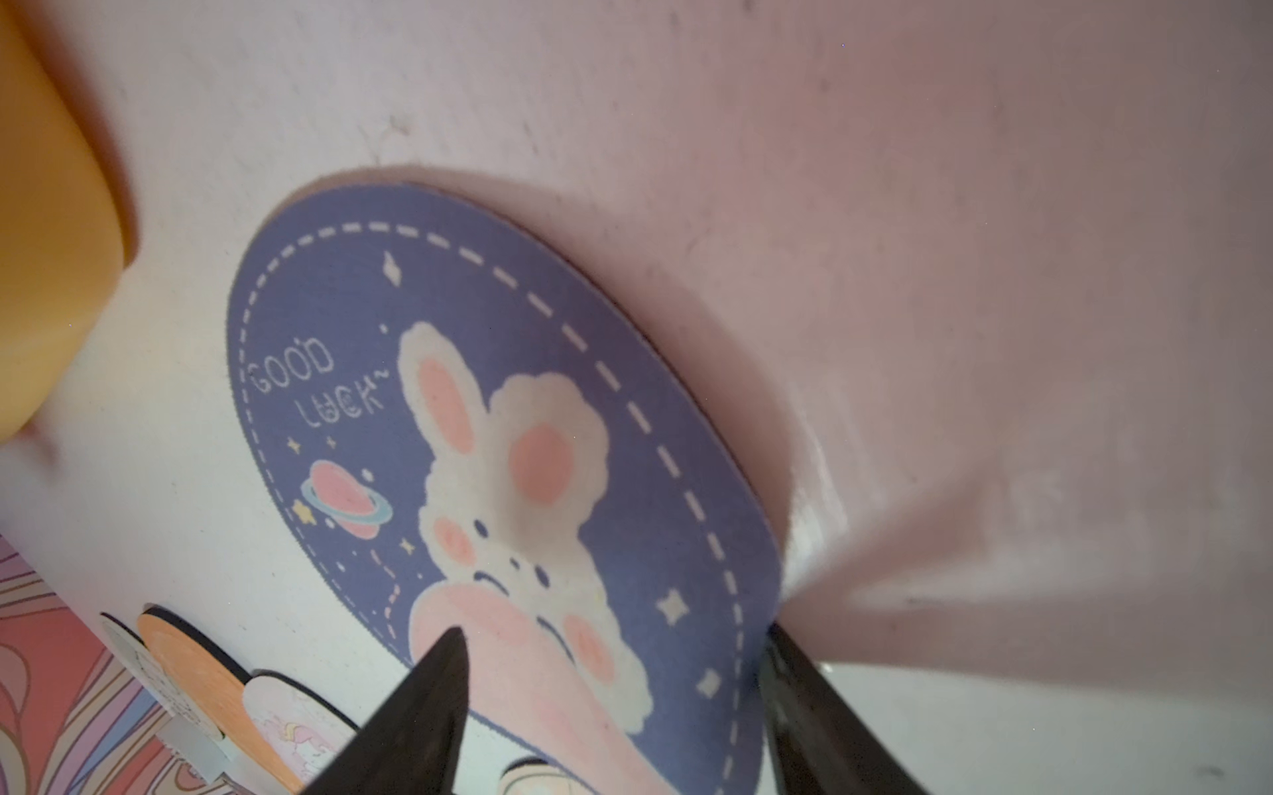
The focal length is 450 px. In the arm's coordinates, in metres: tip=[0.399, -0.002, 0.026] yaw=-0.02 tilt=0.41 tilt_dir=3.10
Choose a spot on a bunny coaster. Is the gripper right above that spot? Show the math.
Bunny coaster: at (506, 484)
Spot straight below the gripper: (639, 614)
Offset right in the image ≈ -0.034 m
Offset up in the image ≈ 0.025 m
Image right, in the arm's axes = (cos(yaw), sin(yaw)) = (cos(-0.02), sin(-0.02)) = (1.000, -0.020)
Image up, in the arm's axes = (-sin(yaw), cos(yaw)) = (0.020, 1.000)
Move = offset right × image right + offset up × image up = -0.034 × (1.000, -0.020) + 0.025 × (0.020, 1.000) = (-0.034, 0.026) m
Target = tip + move = (0.399, -0.002) + (-0.034, 0.026) = (0.365, 0.024) m
Length of the move = √((-0.034)² + 0.026²) = 0.043 m
Lined up (within 0.02 m)? 0.043 ≥ 0.02, so no
